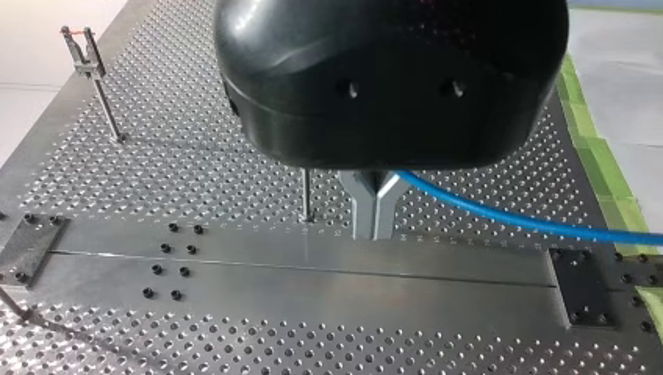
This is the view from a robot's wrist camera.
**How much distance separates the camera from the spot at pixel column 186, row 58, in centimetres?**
82.0 cm

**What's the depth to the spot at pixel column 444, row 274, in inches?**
21.2 in

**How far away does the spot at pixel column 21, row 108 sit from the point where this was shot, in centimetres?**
179.3 cm

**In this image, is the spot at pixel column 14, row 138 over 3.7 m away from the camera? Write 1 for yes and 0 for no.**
0

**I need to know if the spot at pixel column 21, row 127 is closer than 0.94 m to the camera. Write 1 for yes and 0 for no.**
0

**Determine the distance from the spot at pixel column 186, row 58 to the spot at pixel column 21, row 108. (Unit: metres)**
1.351 m

